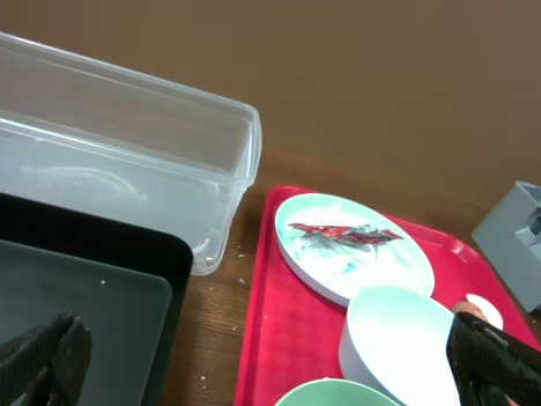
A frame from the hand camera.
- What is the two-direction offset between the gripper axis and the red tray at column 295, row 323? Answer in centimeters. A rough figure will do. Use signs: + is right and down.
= [2, 16]
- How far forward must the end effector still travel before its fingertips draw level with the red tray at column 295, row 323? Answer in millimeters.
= 171
